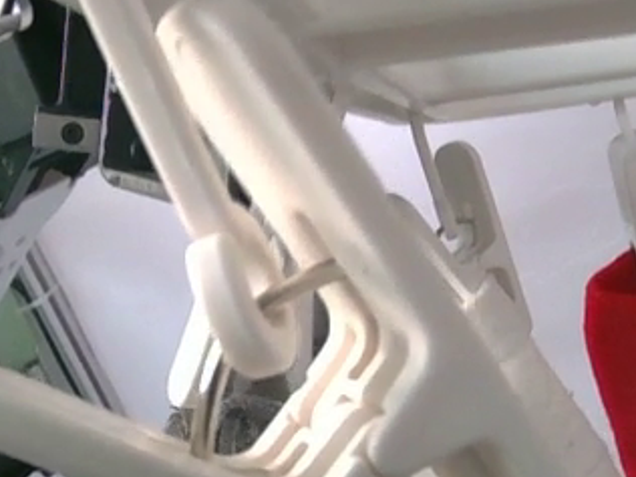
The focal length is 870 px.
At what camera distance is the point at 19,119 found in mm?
327

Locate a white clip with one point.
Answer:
[411,411]

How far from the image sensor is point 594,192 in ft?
2.028

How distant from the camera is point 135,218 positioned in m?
0.757

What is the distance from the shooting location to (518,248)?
2.134 ft

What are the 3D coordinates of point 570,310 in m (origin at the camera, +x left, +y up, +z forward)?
(-0.182, -0.055, 0.654)

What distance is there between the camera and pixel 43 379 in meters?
0.833

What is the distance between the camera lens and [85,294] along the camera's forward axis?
0.812m

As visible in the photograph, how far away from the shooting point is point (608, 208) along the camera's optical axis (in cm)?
62.1

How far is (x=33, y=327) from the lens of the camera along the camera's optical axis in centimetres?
83.0

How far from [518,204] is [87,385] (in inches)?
18.08

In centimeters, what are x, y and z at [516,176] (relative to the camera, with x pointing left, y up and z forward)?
(-13.6, 4.2, 63.1)
